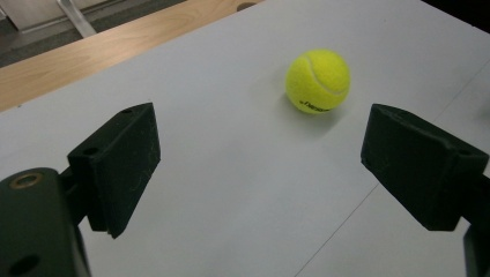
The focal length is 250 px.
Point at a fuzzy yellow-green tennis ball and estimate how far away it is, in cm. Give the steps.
Pixel: (319, 75)
Opposite edges: (286, 81), (349, 81)
Size in pixels = 349 - 286 = 63 px
Real size ≈ 6.1 cm
Depth = focal length × real size / size in pixels = 250 × 6.1 / 63 = 24.2 cm
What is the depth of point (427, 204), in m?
0.07
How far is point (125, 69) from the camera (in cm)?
29.9
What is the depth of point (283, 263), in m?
0.19
